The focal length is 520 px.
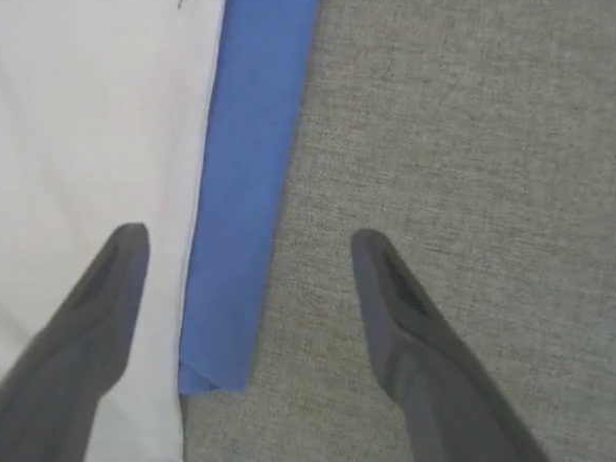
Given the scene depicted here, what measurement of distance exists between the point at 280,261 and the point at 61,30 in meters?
0.102

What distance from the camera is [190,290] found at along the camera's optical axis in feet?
0.473

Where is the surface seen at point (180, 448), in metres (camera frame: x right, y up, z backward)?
(-0.037, -0.063, -0.149)

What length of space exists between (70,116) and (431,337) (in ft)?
0.405

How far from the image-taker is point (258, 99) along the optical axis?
0.143 meters

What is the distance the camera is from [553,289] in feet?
0.460

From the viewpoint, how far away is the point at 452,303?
14.3cm

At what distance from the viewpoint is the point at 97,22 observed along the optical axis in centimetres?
15.1

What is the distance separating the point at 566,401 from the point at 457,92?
0.082 metres

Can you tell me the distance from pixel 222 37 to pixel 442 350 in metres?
0.106

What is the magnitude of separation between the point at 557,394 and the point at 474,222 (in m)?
0.046

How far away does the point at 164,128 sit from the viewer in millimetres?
146

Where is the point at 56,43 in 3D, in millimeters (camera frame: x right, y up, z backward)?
(-80, 60, -152)

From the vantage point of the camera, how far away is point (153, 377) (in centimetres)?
14.8

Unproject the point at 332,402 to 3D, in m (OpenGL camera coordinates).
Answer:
(0.006, -0.046, -0.144)

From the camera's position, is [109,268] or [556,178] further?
[556,178]

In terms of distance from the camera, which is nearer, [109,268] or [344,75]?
[109,268]

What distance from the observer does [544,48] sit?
0.141m

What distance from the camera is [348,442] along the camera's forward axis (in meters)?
0.144

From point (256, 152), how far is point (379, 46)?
1.77 inches
